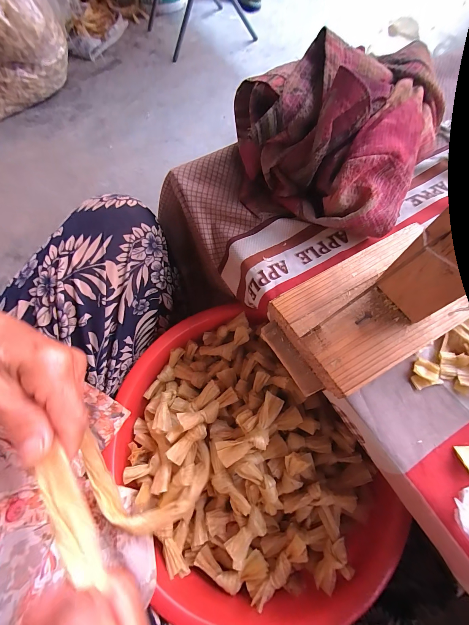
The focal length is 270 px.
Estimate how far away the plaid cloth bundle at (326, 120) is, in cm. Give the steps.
Edges: (325, 27), (325, 227)
Physical span ≈ 19.9 cm
Span in pixels = 227 - 27 = 200 px
Depth = focal length · physical span / span in pixels = 270 · 19.9 / 200 = 26.9 cm
